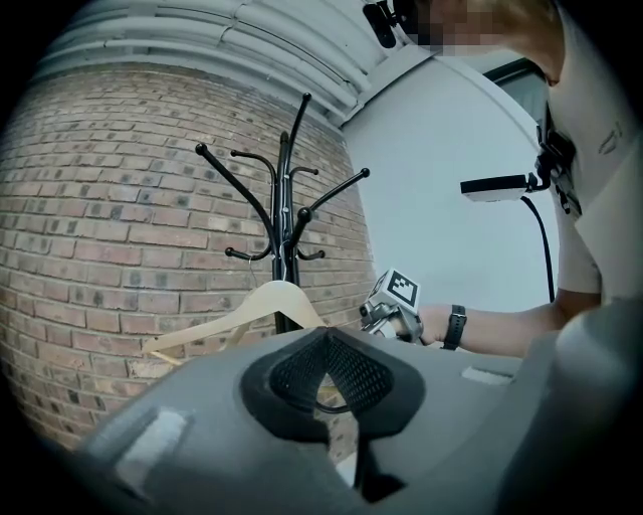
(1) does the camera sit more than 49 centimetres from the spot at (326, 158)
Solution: yes
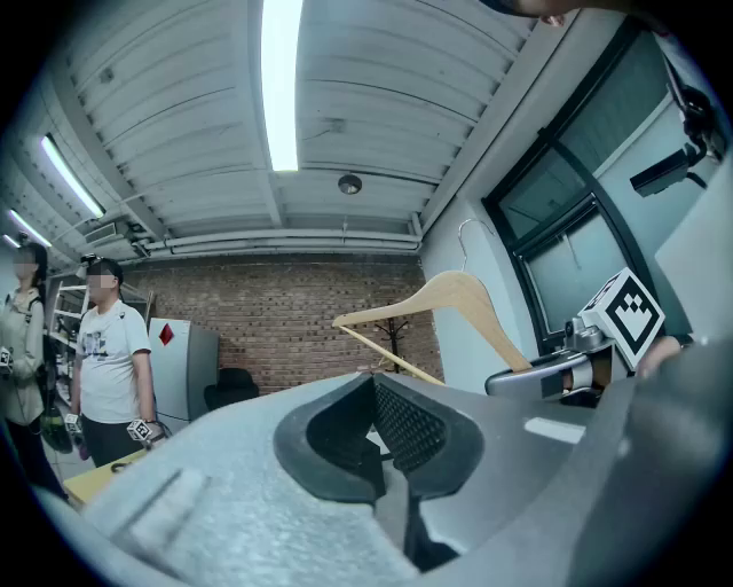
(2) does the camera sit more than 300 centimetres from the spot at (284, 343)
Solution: no
